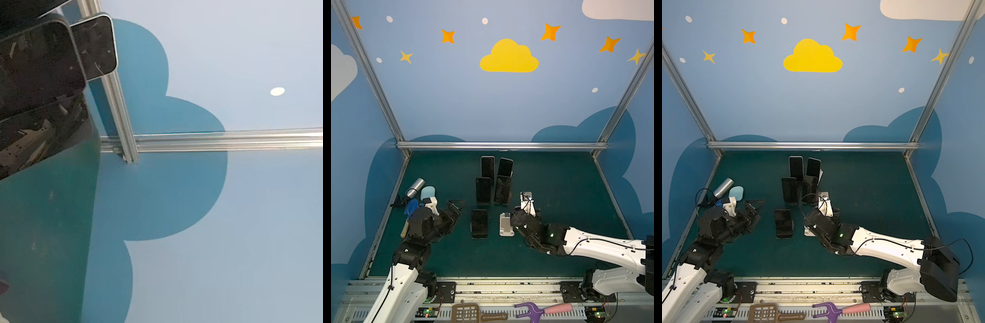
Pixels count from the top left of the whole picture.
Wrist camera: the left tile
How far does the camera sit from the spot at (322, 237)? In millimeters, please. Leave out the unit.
933
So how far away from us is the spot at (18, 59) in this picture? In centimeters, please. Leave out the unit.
21.5
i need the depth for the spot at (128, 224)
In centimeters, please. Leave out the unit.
92.4
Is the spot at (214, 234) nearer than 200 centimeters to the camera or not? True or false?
true
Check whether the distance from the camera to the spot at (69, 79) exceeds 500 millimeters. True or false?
false
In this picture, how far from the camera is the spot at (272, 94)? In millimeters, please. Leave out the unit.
895
